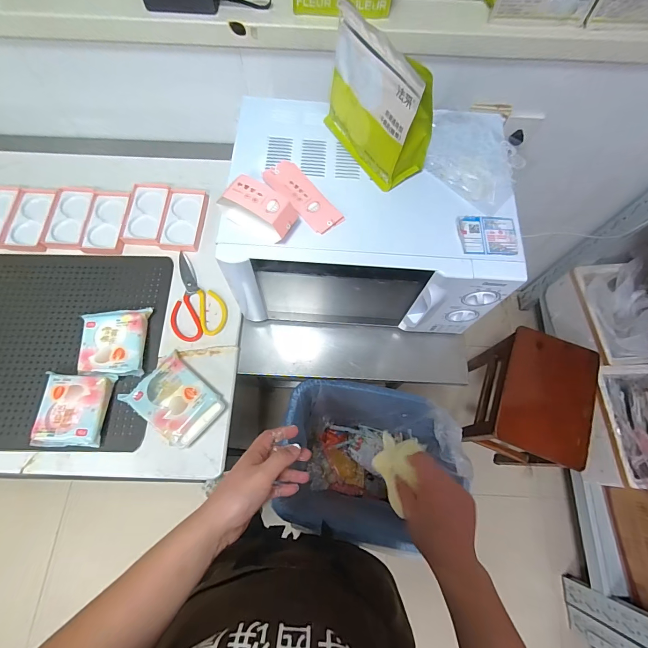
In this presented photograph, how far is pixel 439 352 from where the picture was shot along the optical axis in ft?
2.443

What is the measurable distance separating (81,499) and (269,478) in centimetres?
140.2

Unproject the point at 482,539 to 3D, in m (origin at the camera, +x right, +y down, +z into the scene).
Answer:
(0.635, 0.863, 1.405)

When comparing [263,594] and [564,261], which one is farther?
[564,261]

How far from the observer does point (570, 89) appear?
2.699 ft

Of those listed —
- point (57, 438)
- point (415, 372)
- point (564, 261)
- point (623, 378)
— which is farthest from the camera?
point (564, 261)

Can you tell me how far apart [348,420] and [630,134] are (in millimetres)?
1218

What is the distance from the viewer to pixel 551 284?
1409 mm

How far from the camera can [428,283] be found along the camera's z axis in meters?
0.534

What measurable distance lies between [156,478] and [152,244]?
0.483m

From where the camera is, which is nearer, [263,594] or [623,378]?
[263,594]

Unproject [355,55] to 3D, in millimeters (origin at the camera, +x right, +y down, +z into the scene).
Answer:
(42, -353, 461)

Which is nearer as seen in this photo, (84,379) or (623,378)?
(84,379)

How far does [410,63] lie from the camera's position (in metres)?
0.400

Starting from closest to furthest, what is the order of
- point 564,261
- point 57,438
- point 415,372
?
point 57,438, point 415,372, point 564,261

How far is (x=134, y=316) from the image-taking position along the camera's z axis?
0.679 metres

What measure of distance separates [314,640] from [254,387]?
3.377ft

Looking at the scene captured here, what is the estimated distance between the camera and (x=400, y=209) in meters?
0.533

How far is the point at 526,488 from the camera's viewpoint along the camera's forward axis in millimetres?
1388

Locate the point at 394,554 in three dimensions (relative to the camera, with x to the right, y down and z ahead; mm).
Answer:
(160, 523, 796)

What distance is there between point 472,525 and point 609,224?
1.174 meters

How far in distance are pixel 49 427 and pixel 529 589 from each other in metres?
1.632

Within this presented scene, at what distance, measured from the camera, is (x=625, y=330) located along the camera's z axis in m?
1.203
